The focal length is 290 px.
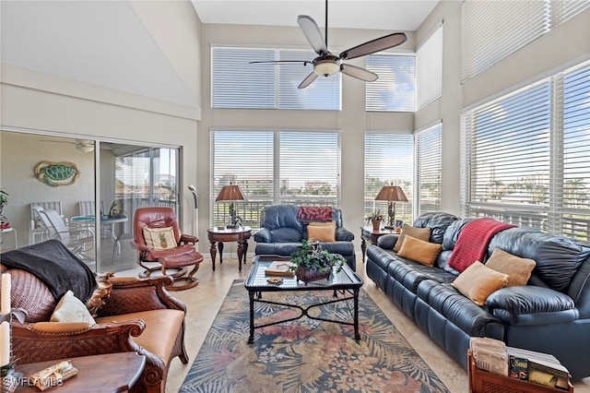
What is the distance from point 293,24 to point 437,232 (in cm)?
441

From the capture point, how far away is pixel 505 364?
1.63m

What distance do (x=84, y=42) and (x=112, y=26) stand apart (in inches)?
16.7

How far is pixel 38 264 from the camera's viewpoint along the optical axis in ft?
5.65

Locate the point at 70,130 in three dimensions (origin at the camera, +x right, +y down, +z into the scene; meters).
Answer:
(-2.86, -0.84, 3.72)

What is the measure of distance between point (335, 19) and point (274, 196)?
3374mm

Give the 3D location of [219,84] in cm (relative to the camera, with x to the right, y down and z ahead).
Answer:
(-141, -211, 550)

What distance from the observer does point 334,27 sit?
216 inches

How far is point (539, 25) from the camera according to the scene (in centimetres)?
289

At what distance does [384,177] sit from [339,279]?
3.40 meters

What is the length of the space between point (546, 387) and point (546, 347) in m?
0.47

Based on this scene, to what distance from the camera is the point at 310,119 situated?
18.2 feet

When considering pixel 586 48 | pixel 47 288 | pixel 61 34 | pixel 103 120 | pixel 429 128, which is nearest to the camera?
pixel 47 288

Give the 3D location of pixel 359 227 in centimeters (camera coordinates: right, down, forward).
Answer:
(123, 59, 563)

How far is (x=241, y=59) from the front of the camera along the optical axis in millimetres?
5500

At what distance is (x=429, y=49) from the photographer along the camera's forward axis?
512 cm

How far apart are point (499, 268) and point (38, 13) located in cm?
480

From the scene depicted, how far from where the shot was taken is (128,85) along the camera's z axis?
4.18 metres

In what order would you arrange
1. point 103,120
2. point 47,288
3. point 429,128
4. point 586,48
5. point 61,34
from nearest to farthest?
point 47,288 < point 586,48 < point 61,34 < point 103,120 < point 429,128

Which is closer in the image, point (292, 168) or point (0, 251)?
point (0, 251)

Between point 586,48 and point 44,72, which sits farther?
point 44,72

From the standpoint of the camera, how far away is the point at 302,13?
5.12 m

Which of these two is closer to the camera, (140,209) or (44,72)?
(44,72)
